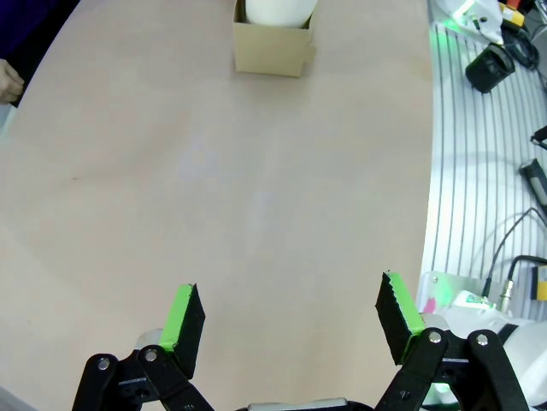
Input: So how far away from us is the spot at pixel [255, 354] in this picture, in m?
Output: Looks like 0.308 m.
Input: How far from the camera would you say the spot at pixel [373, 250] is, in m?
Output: I'd say 0.338 m.
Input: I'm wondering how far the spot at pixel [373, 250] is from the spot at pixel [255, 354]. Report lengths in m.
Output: roughly 0.175 m
